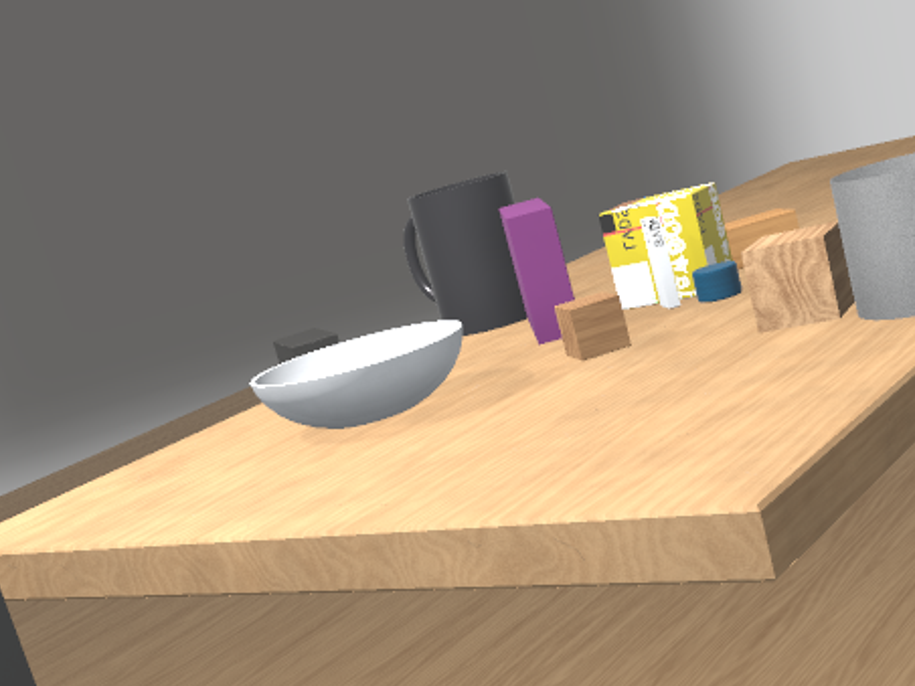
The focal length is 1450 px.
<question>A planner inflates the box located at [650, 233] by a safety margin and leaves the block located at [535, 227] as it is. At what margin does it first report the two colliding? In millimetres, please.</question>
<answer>About 57 mm</answer>
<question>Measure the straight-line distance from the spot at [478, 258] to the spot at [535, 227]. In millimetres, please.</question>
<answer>About 132 mm</answer>
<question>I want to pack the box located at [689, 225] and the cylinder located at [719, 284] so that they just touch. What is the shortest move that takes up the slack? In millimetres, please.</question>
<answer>About 5 mm</answer>
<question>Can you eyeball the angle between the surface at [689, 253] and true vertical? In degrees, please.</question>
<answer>About 0 degrees</answer>
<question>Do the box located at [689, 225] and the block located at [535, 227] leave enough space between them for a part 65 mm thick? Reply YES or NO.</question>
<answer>NO</answer>
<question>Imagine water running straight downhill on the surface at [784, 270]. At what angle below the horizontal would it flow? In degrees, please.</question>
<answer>About 90 degrees</answer>
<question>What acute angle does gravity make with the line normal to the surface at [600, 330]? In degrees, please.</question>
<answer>About 90 degrees</answer>
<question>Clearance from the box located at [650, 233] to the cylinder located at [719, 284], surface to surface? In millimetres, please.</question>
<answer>About 12 mm</answer>
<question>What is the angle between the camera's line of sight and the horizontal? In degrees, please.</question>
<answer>About 8 degrees</answer>
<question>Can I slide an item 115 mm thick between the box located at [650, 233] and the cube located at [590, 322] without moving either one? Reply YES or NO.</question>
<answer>NO</answer>
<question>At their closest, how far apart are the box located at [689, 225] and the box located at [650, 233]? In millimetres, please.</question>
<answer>About 8 mm</answer>
